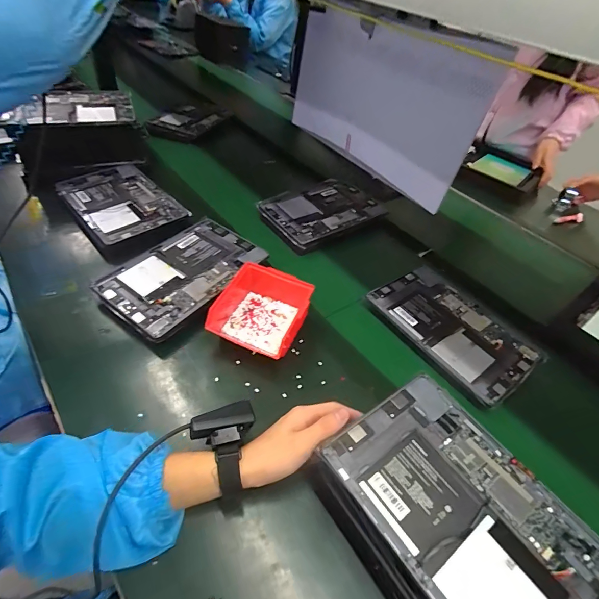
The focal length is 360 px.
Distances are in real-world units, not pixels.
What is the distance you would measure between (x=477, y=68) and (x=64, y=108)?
808 mm

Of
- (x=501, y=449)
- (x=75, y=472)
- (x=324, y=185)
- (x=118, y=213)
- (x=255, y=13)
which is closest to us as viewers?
(x=75, y=472)

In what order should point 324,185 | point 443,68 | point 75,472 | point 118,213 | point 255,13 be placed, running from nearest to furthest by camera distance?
point 75,472, point 443,68, point 118,213, point 324,185, point 255,13

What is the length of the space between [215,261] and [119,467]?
0.366 meters

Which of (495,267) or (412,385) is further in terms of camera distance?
(495,267)

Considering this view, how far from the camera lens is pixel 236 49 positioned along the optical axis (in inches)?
69.42

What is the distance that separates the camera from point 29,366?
0.658 m

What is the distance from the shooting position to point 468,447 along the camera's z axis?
385 millimetres

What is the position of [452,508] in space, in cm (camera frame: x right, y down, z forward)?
(14.7, 20.2, 34.3)

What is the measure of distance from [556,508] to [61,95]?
1.106 metres

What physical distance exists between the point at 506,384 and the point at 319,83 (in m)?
0.742

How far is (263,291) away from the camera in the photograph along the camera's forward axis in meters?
0.630

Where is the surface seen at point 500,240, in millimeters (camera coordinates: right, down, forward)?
(519, -153, 930)

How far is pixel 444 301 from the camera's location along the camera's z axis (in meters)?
0.637

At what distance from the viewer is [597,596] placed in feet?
1.003

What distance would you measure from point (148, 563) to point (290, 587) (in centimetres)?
14.3

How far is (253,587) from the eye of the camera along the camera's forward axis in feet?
1.157

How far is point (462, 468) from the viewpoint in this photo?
0.371 m

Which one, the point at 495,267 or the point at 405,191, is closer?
the point at 405,191

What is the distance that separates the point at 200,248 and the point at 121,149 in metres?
0.365

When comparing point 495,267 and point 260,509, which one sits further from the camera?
point 495,267

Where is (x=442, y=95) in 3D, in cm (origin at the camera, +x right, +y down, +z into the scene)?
(24.8, -35.4, 62.8)

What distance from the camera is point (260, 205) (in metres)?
0.789
